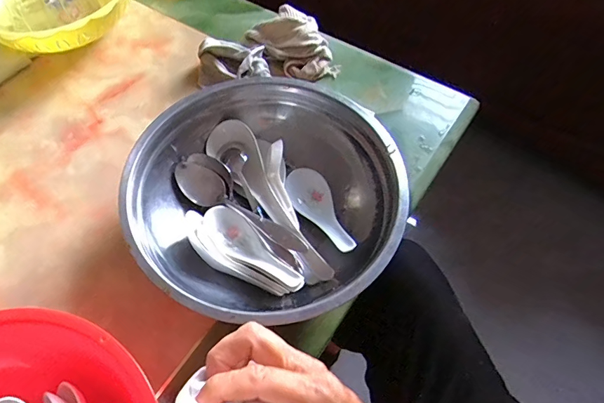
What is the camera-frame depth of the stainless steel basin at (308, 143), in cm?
41.2
